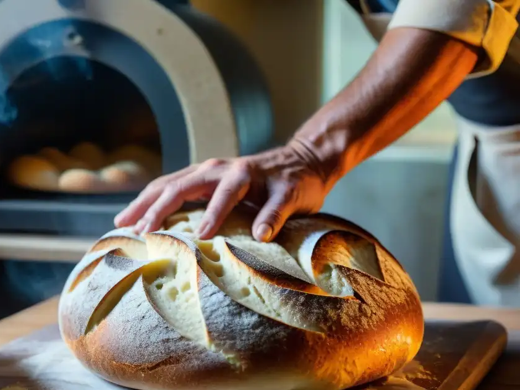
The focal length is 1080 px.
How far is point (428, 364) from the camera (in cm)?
100.6
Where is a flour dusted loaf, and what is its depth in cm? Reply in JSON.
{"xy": [241, 311], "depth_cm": 89.5}
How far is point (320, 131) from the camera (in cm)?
110.7
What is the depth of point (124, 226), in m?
1.070
